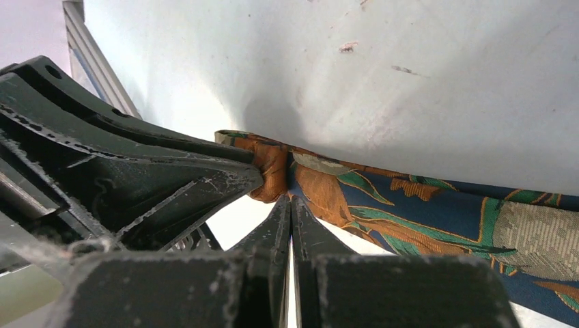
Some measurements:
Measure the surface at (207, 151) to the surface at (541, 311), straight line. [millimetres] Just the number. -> 167
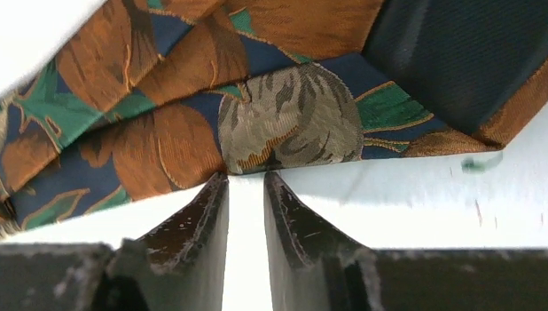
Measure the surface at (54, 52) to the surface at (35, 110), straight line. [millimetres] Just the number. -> 26
